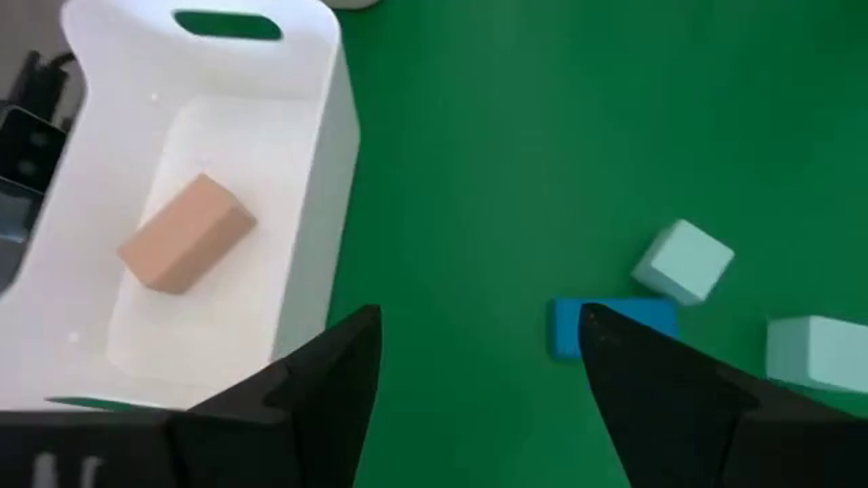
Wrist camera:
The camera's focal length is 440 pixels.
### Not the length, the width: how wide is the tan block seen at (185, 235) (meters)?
0.040

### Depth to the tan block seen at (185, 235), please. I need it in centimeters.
22.3

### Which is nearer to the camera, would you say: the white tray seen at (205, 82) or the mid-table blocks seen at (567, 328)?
mid-table blocks

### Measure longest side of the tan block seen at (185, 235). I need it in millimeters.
62

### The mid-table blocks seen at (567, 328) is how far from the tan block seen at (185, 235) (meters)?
0.201

